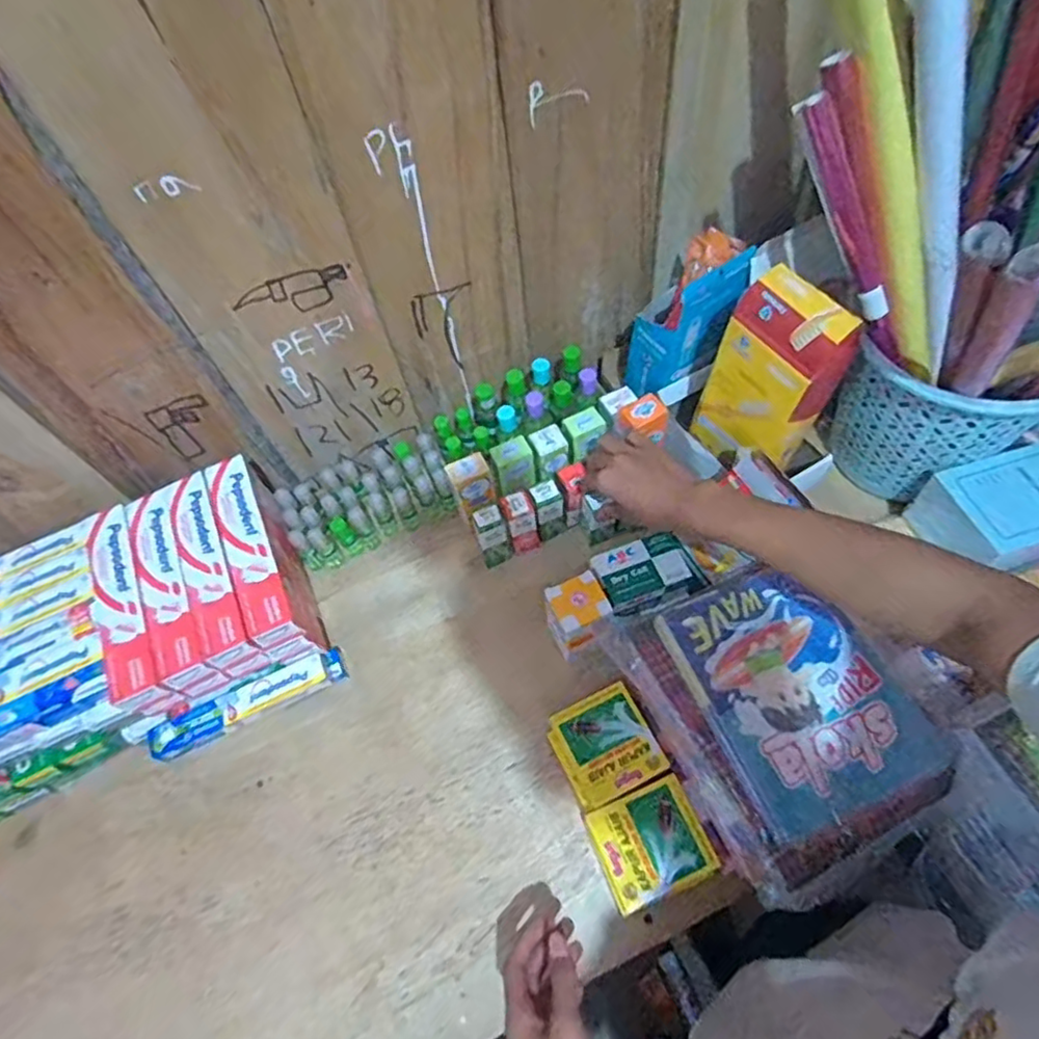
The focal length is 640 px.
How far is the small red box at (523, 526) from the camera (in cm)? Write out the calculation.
Endpoints: (512, 493), (531, 551)
Physical span ≈ 7.1 cm
Apparent span = √((531 − 512)² + (551 − 493)²) = 61 px
Depth = focal length × physical span ÷ apparent span = 640 × 7.1 ÷ 61 = 74.5 cm
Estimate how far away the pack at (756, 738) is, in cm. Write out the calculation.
Endpoints: (662, 603), (834, 890)
Physical span ≈ 30.2 cm
Apparent span = √((834 − 662)² + (890 − 603)²) = 335 px
Depth = focal length × physical span ÷ apparent span = 640 × 30.2 ÷ 335 = 57.7 cm
